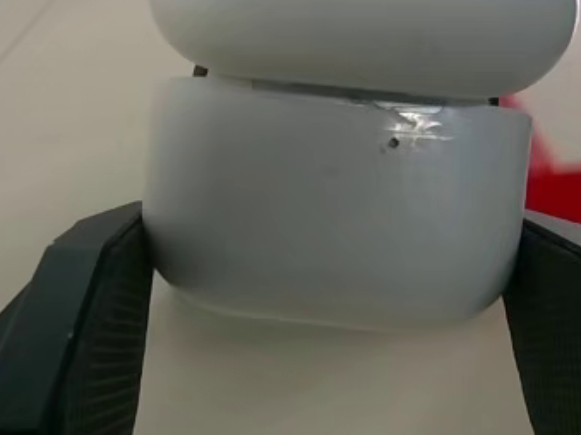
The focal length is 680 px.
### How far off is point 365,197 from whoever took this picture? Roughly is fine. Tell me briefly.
The camera is 3 in from point 365,197.

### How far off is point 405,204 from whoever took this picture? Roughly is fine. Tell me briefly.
The camera is 3 in from point 405,204.

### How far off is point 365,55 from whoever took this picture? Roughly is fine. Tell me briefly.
The camera is 3 in from point 365,55.

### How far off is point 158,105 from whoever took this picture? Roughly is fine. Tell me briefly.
The camera is 3 in from point 158,105.

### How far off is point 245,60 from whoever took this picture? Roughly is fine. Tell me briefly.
The camera is 3 in from point 245,60.

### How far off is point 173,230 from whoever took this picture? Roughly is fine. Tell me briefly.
The camera is 3 in from point 173,230.

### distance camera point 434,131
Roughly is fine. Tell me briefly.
Close to 3 in.

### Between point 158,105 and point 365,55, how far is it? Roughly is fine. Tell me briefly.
Looks like 1 in.

